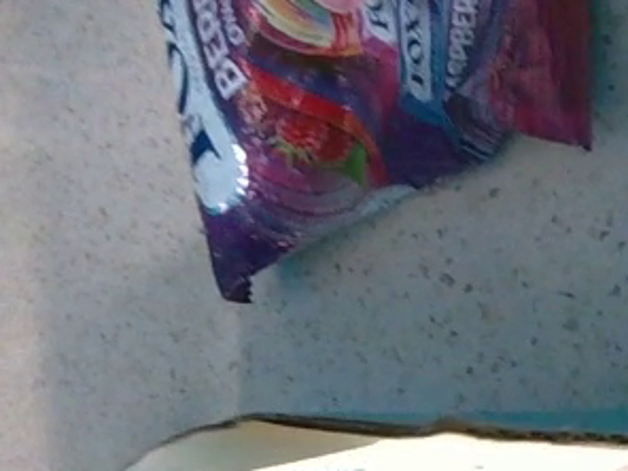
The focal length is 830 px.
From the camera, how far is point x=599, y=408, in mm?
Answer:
Somewhere near 190 mm.
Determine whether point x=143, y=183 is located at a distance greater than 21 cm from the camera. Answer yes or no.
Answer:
yes
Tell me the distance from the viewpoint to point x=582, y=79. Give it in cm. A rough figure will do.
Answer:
Somewhere near 17 cm.
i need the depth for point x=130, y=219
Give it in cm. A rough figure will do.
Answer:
Somewhere near 36 cm.
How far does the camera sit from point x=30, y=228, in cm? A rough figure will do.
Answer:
Estimated at 44 cm.
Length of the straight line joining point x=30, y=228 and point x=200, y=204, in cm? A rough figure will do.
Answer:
22 cm or so.
